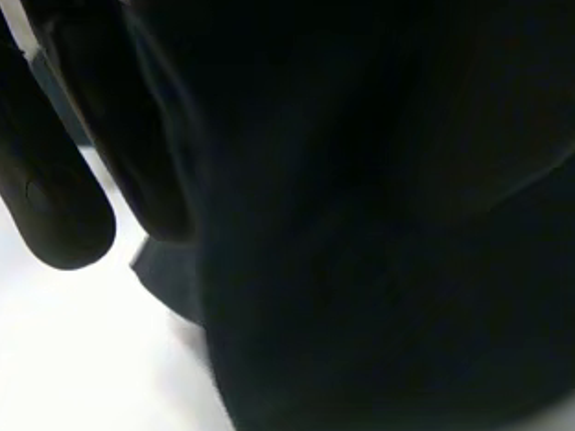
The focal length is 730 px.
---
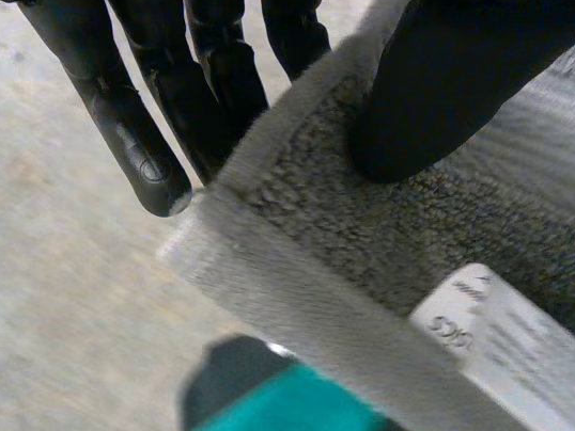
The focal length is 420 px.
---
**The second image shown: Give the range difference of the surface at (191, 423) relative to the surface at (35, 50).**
-0.174 m

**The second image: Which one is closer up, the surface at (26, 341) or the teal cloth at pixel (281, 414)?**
The teal cloth at pixel (281, 414)

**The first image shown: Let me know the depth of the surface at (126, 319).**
0.339 m

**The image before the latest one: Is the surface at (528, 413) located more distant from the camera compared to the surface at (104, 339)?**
No

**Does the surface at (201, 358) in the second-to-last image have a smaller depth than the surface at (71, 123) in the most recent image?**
Yes

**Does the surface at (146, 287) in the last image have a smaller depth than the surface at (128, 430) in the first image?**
No

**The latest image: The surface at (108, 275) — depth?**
0.547 m

